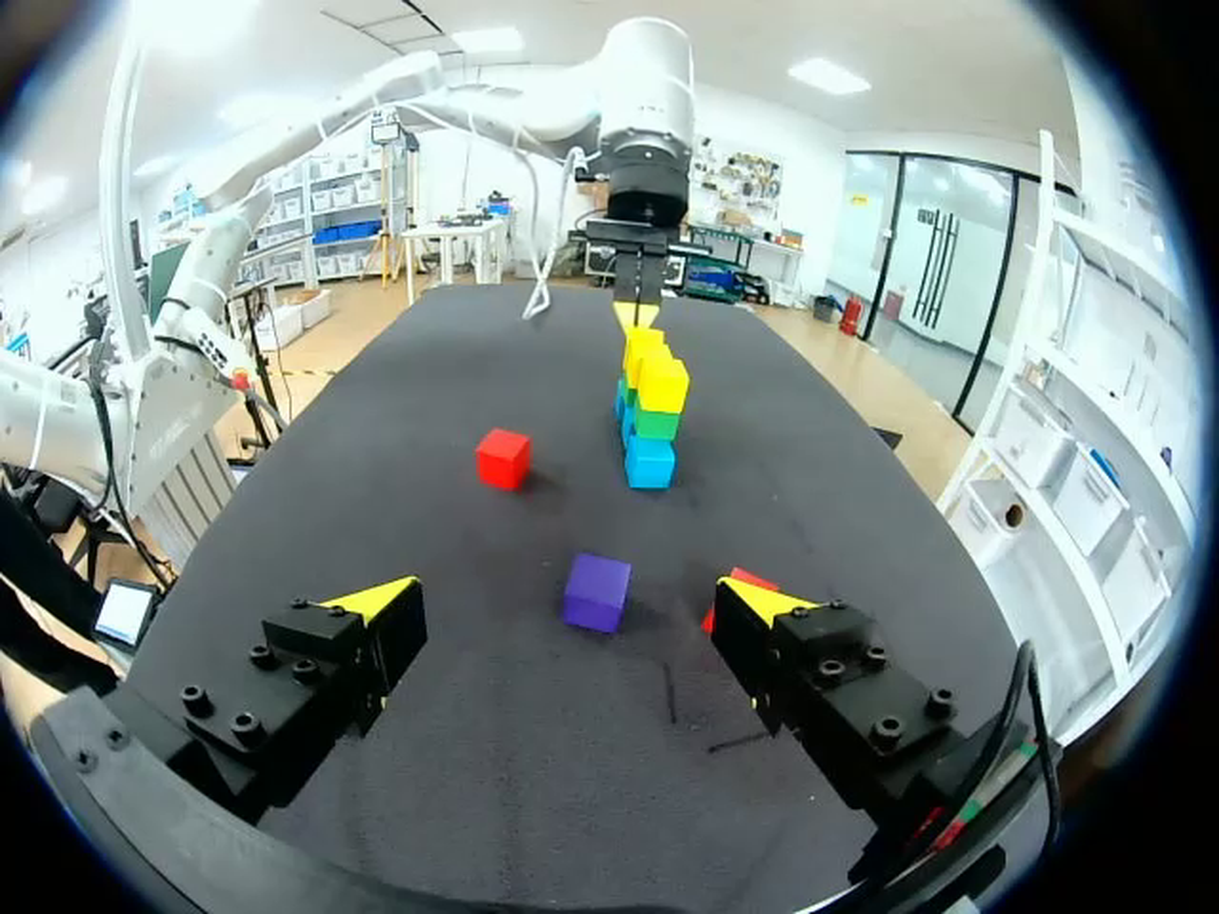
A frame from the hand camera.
> At what distance from the camera does the red cube at [501, 452] appear?
27.9 cm
> If I'm looking through this camera, how far away is the yellow cube at [661, 372]?
27.3 cm
> how wide is the purple cube at [595, 598], more than 4 cm?
nope
> So how far away from us is the purple cube at [595, 598] in this picture?
18.9 cm
